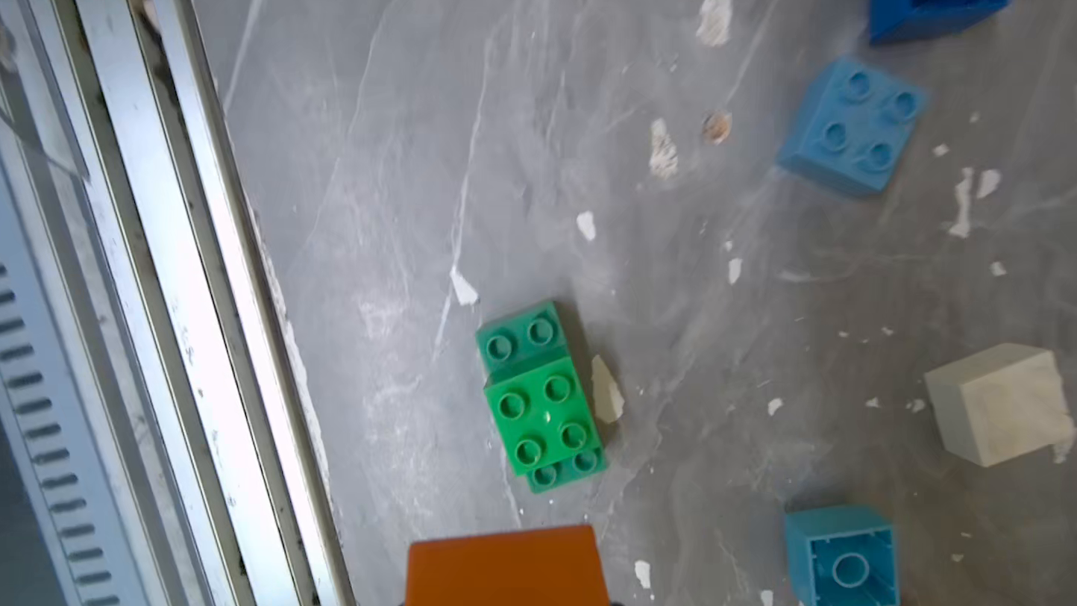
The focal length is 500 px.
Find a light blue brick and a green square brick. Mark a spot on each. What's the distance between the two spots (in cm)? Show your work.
Light blue brick: pixel (862, 107), depth ≈ 17.2 cm
Green square brick: pixel (539, 400), depth ≈ 18.1 cm
Gap in the image plane ≈ 14.4 cm
Depth gap = 18.1 - 17.2 = 0.9 cm
Distance = √(gap in the image plane² + depth gap²) = √(14.4² + 0.9²) = 14.4 cm
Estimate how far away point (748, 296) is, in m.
0.200
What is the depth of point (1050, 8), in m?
0.181
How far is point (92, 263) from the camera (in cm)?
20.9
